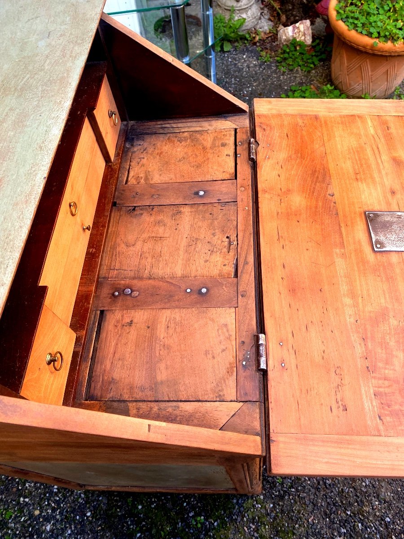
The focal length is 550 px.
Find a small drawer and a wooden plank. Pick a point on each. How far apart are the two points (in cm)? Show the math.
Small drawer: at (73, 227), depth ~ 118.0 cm
Wooden plank: at (307, 286), depth ~ 116.7 cm
Offset across the image ~ 51.2 cm
Depth offset = 118.0 - 116.7 = 1.3 cm
Straight-line distance = sqrt(offset across the image**2 + depth offset**2) = sqrt(51.2**2 + 1.3**2) = 51.2 cm
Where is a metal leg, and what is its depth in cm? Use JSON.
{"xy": [180, 33], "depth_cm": 185.0}
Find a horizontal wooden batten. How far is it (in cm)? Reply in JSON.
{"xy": [166, 293], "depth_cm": 121.1}
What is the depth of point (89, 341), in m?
1.160
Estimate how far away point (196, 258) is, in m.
1.260
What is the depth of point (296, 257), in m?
1.207
